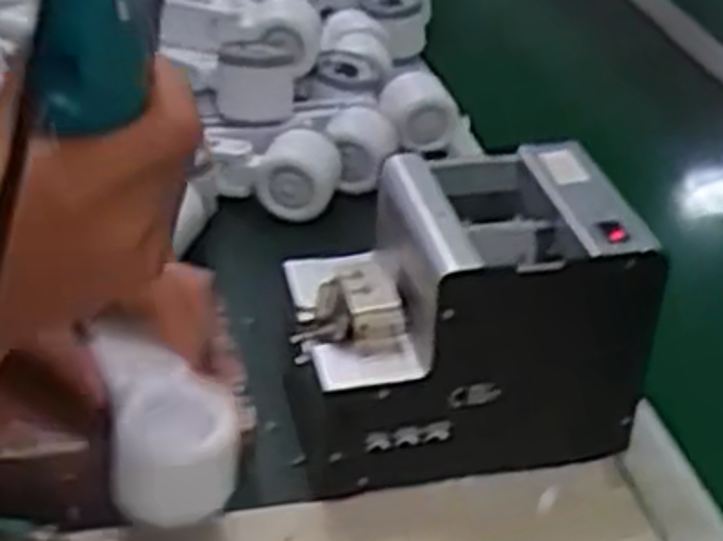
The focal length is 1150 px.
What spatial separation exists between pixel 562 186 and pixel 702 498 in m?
0.193

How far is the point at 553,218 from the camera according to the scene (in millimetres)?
629

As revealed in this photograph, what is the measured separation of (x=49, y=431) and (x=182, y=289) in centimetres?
9.8

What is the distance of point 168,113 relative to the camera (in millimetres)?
441

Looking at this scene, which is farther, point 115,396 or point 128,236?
point 115,396

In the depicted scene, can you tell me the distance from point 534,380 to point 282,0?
0.451 meters

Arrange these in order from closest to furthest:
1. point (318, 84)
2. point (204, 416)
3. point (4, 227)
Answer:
point (4, 227), point (204, 416), point (318, 84)

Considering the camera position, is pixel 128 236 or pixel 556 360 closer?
pixel 128 236

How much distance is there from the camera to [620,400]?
629 mm

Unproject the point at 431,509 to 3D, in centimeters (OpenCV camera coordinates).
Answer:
(3.8, 13.0, 62.2)

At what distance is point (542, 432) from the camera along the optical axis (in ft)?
2.054

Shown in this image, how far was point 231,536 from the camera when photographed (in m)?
0.594

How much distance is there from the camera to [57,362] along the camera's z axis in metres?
0.591

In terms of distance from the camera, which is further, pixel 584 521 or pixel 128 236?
pixel 584 521

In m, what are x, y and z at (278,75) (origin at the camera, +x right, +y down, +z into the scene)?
(-0.061, -0.145, 0.868)

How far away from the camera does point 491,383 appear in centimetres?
59.7

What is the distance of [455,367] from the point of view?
586 mm

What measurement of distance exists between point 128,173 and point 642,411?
1.179ft

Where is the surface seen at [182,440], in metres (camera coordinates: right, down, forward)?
(-0.083, 0.079, 0.541)

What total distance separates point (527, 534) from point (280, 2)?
49.7 centimetres

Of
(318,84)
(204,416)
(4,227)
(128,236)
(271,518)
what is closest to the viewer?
(4,227)

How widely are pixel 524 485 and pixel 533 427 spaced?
38 millimetres

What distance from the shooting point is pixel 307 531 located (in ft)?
1.988
